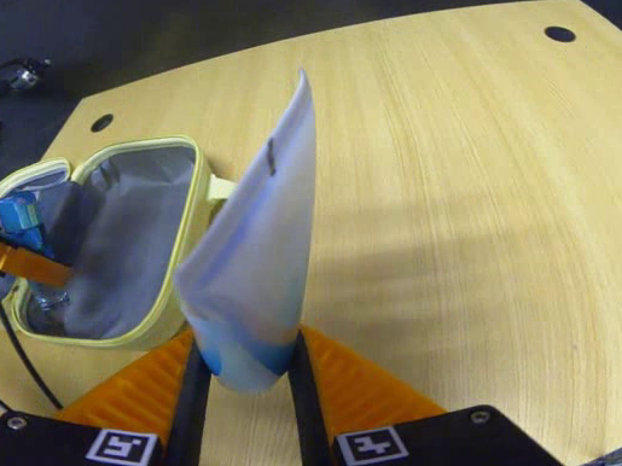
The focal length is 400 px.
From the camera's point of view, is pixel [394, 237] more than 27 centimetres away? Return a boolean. True
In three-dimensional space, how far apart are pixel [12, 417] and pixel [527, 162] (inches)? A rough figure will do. 18 inches
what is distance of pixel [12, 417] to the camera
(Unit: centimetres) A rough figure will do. 6 centimetres
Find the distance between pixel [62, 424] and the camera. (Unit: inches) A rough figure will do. 3 inches
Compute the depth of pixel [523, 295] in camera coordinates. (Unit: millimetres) 308 millimetres
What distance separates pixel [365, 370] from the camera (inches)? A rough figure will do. 5 inches
